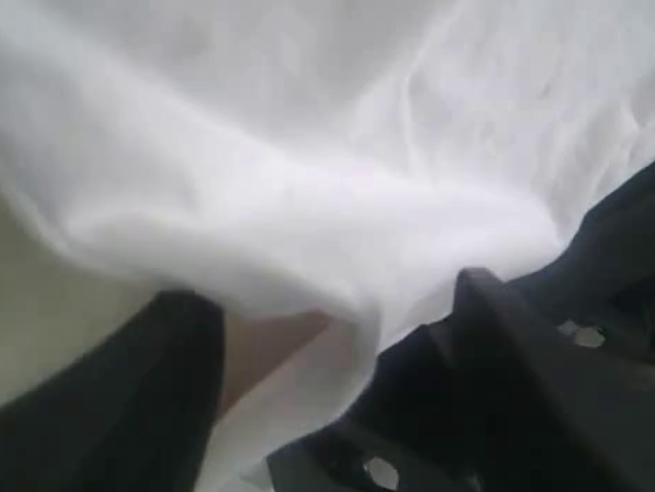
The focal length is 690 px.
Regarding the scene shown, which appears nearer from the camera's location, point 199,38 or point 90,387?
point 90,387

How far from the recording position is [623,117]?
0.255m

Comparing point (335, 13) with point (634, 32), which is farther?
point (634, 32)

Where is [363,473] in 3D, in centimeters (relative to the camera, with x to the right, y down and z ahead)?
(1.9, 11.8, 37.7)

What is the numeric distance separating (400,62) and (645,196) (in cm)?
28.9

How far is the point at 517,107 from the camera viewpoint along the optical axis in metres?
0.207

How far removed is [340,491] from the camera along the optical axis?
0.376 metres

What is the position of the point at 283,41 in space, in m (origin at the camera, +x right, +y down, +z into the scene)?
(-0.009, -0.040, 0.133)

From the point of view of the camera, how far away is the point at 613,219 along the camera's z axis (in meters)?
0.411

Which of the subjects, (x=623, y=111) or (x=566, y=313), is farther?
(x=566, y=313)

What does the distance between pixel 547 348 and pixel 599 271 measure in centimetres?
38.5

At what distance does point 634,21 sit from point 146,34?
17.6cm

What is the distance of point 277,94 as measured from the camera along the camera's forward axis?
141mm

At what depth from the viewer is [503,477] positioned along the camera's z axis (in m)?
0.105

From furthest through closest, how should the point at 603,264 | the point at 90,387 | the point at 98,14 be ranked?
the point at 603,264
the point at 98,14
the point at 90,387

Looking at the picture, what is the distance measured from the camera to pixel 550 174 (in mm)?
245

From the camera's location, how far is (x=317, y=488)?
388 mm

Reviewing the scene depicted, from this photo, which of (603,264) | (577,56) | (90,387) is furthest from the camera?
(603,264)

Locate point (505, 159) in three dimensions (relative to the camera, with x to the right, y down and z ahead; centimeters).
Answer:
(5.7, -2.8, 21.9)

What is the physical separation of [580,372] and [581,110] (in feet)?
0.553

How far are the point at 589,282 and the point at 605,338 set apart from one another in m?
0.952

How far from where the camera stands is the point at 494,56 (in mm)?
185
